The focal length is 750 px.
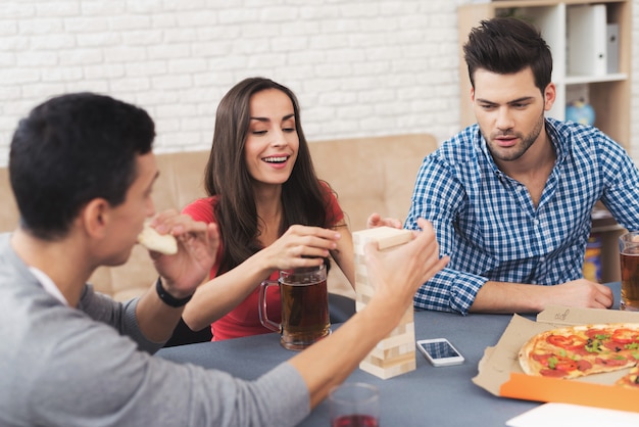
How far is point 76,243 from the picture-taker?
1.21m

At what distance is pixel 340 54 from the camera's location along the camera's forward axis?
407 cm

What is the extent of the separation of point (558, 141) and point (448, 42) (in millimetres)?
2019

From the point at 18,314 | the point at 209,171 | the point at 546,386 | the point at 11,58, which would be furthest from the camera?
the point at 11,58

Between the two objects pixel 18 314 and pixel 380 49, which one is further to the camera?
pixel 380 49

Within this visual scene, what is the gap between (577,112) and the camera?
4.17m

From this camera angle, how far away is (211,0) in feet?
12.6

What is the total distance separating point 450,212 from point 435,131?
6.90ft

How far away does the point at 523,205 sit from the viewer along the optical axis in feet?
7.53

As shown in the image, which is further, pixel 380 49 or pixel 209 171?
pixel 380 49

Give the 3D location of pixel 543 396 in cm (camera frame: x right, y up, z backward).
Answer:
(40, -33, -133)

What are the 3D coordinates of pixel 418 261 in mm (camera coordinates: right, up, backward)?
(184, -88, -1396)

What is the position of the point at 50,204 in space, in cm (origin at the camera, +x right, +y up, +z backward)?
(-41, 1, -115)

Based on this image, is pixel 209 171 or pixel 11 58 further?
pixel 11 58

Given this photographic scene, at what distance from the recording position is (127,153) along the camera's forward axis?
3.90ft

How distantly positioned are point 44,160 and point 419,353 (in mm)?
873

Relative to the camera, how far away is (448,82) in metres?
4.26

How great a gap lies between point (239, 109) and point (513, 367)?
1112mm

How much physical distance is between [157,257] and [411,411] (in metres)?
0.60

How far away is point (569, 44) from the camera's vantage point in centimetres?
434

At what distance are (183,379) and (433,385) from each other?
53 cm

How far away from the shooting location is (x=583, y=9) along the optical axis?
4.14 metres

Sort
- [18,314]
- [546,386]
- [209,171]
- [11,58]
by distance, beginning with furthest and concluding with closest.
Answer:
[11,58] > [209,171] > [546,386] > [18,314]
